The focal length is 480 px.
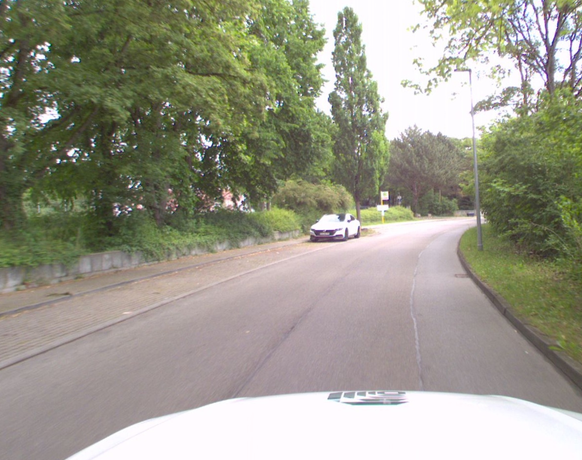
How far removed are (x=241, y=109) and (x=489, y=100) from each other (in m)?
9.07

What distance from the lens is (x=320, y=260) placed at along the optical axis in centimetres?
1514

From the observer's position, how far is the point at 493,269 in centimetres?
940

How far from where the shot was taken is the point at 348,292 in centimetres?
893

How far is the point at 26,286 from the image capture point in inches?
414

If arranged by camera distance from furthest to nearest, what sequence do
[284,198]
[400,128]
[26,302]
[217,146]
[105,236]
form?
1. [400,128]
2. [284,198]
3. [217,146]
4. [105,236]
5. [26,302]

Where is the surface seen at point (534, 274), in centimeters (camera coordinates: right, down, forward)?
(442, 80, 812)

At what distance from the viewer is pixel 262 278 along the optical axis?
1124 centimetres

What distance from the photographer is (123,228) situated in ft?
50.4

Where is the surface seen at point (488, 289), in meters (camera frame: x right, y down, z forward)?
(3.59, 1.07, 8.26)

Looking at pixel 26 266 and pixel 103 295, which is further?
pixel 26 266

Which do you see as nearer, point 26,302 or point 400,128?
point 26,302

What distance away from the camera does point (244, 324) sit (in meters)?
6.80

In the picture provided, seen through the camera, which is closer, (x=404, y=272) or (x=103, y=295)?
(x=103, y=295)

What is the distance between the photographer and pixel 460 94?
984 centimetres

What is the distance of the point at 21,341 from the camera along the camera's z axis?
619 centimetres

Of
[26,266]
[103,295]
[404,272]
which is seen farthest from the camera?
[404,272]

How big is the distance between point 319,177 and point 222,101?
33259 millimetres

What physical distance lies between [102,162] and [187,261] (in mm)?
3706

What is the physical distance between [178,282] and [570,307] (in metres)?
7.90

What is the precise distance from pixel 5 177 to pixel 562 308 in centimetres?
1164

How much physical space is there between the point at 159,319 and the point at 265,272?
17.7 feet

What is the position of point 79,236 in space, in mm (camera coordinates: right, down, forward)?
(-5000, 138, 12526)
